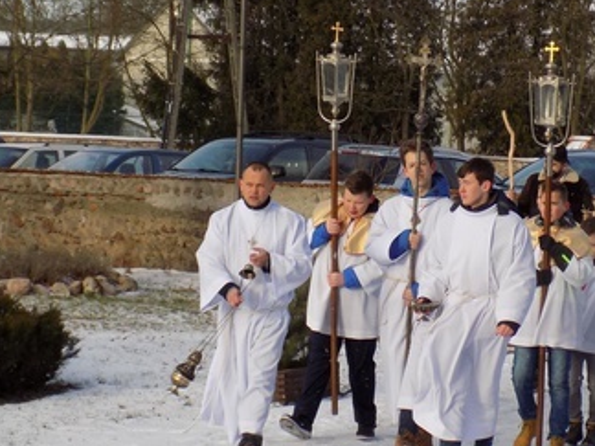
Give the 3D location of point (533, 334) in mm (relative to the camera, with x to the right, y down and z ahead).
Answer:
(1340, 638, 10258)

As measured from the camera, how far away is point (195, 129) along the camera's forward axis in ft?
143

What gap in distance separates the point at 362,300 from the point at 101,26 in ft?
118

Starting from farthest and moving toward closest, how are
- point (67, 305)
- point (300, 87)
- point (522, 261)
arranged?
point (300, 87) → point (67, 305) → point (522, 261)

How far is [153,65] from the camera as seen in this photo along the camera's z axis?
48.8m

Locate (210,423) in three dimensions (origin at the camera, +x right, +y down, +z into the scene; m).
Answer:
(-0.47, 1.09, 9.96)

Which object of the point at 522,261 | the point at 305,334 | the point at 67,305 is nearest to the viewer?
the point at 522,261

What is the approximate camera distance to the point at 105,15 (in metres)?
43.0

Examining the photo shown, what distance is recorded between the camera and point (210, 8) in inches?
1792

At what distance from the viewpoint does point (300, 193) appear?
21.3 m

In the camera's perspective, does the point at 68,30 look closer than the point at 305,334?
No

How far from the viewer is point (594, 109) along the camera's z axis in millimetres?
46669

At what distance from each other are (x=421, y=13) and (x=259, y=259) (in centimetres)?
3414

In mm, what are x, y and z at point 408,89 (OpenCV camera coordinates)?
(2622, -3169, 42680)

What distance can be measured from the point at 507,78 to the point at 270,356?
35137 mm

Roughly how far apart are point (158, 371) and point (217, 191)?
8.32 metres

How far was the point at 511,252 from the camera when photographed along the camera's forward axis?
30.0 feet

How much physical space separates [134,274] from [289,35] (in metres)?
23.0

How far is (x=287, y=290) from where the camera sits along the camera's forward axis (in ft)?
32.5

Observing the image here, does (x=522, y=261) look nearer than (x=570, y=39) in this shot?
Yes

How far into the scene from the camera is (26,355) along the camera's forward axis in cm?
1215

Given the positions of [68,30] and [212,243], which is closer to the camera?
[212,243]

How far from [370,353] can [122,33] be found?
36476 mm
